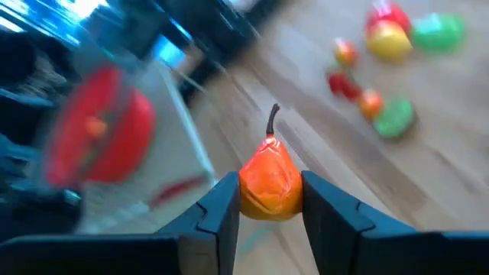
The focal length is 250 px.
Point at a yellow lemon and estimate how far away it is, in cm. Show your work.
Position in the image: (387, 40)
Endpoints: (371, 29), (407, 54)
Span in the image = √((407 - 371)² + (54 - 29)²) = 44 px
Real span ≈ 6.3 cm
Distance from the camera = focal length × real span / span in the image = 250 × 6.3 / 44 = 35.8 cm
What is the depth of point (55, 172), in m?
0.35
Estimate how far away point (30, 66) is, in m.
1.17
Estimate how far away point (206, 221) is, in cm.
6.3
